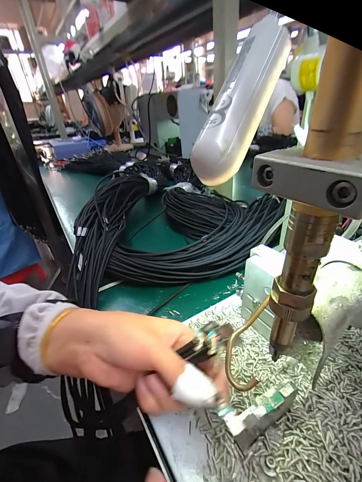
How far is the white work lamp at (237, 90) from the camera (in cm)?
10.8
